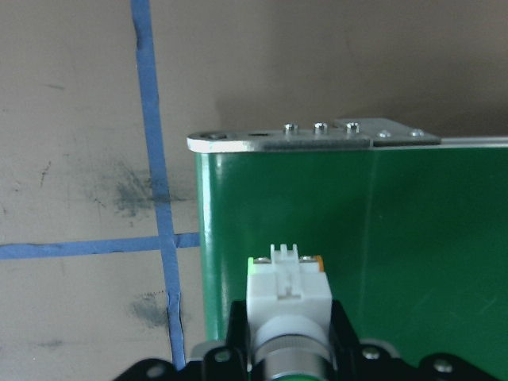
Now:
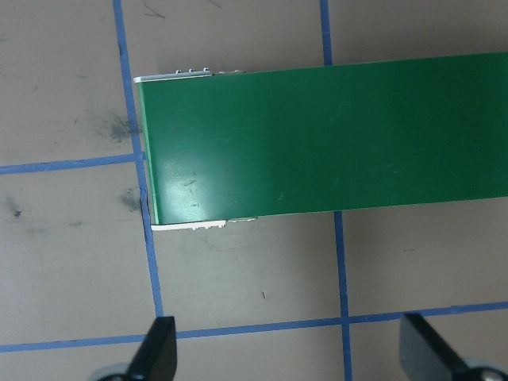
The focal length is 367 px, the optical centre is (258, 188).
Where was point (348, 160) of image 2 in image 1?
out of view
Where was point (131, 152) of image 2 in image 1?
[154, 233]
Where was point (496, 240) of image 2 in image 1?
out of view
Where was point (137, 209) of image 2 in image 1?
[162, 324]
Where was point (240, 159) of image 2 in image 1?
[393, 307]
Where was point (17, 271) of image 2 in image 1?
out of view
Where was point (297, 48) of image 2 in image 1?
[485, 66]
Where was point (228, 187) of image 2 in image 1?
hidden
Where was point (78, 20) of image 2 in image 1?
out of view
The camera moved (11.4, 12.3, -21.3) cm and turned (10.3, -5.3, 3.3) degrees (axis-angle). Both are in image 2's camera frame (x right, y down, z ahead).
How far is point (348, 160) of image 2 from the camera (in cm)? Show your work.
Same point in image 1: out of view, so can't triangulate
Estimated depth: about 38.8 cm
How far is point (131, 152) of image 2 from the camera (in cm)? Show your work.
Same point in image 1: (154, 233)
Lens distortion: small
With the camera's turn undone = (154, 233) rotated by (-10.3, 5.3, -3.3) degrees = (191, 306)
Parallax in y = 306 - 152 = 154 px
Pixels from centre = 306 - 188 = 118 px
Depth = (focal length * move down - pixels from centre * move ahead) / parallax = (367 * 12.3 - 118 * (-21.3)) / 154 = (4514.1 - (-2513.4)) / 154 = 7027.5 / 154 = 45.6 cm
